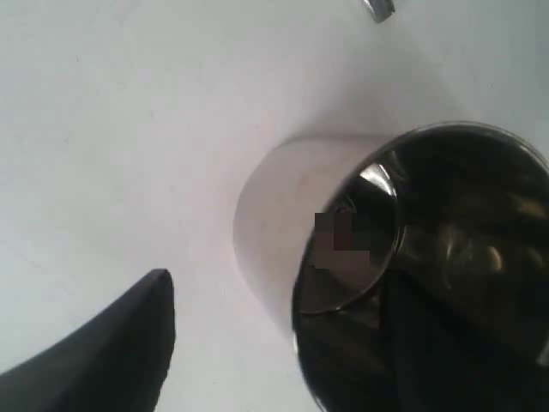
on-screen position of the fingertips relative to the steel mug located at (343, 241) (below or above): below
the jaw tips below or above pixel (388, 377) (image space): above
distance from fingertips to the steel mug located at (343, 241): 68 millimeters
